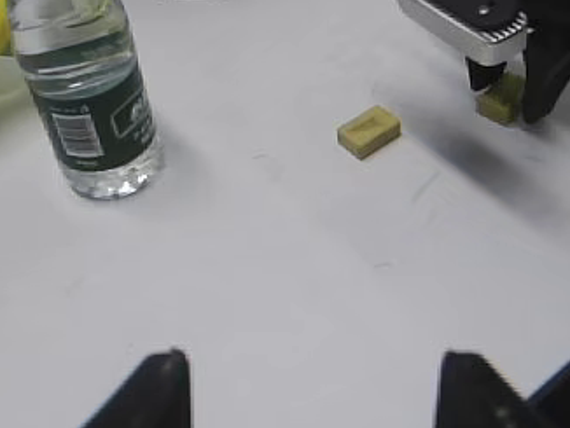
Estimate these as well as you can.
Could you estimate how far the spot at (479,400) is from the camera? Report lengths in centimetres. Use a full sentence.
In this image, the depth of the spot at (479,400) is roughly 10.1 centimetres.
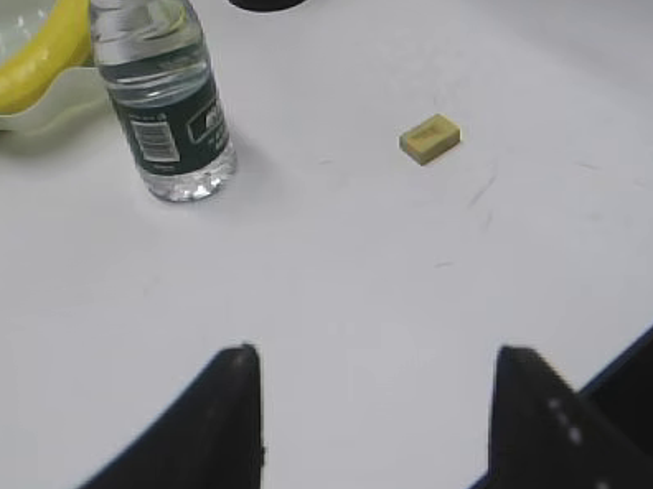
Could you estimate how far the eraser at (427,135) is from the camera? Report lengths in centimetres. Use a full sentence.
In this image, the depth of the eraser at (427,135) is roughly 48.9 centimetres.
